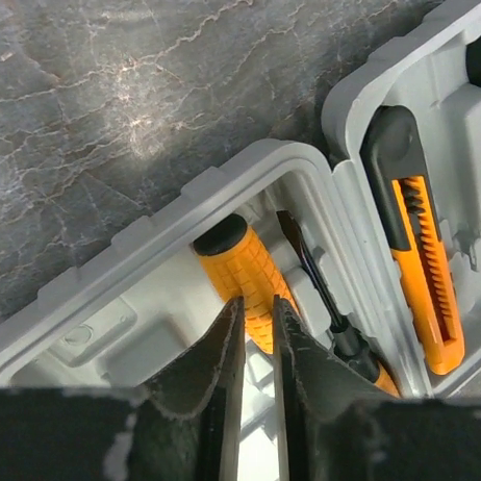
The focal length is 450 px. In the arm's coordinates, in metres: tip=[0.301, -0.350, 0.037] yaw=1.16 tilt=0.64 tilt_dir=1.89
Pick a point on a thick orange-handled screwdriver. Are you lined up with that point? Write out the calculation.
Thick orange-handled screwdriver: pixel (236, 262)
Where the gripper would land if it went straight down: (224, 272)
Offset right in the picture ≈ -0.007 m, after correcting for the viewing angle (in raw pixels, the point is right of the landing spot)
Offset up in the picture ≈ 0.019 m
Picture right, in the arm's axes = (cos(yaw), sin(yaw)) = (cos(1.16), sin(1.16)) = (0.399, 0.917)
Picture up, in the arm's axes = (-sin(yaw), cos(yaw)) = (-0.917, 0.399)
Move = offset right * picture right + offset up * picture up = -0.007 * (0.399, 0.917) + 0.019 * (-0.917, 0.399) = (-0.020, 0.001) m
Goal = tip + move = (0.301, -0.350) + (-0.020, 0.001) = (0.281, -0.349) m
Length of the move = sqrt((-0.020)^2 + 0.001^2) = 0.02002 m
Lined up (within 0.02 m)? 0.02002 >= 0.02, so no
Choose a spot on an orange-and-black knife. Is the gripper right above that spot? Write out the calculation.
Orange-and-black knife: pixel (394, 158)
Where the gripper would land if it went straight down: (224, 272)
Offset right in the picture ≈ 0.055 m
Offset up in the picture ≈ 0.041 m
Picture right, in the arm's axes = (cos(yaw), sin(yaw)) = (cos(1.16), sin(1.16)) = (0.399, 0.917)
Picture up, in the arm's axes = (-sin(yaw), cos(yaw)) = (-0.917, 0.399)
Move = offset right * picture right + offset up * picture up = 0.055 * (0.399, 0.917) + 0.041 * (-0.917, 0.399) = (-0.016, 0.067) m
Goal = tip + move = (0.301, -0.350) + (-0.016, 0.067) = (0.285, -0.283) m
Length of the move = sqrt((-0.016)^2 + 0.067^2) = 0.069 m
Lined up (within 0.02 m)? 0.069 >= 0.02, so no
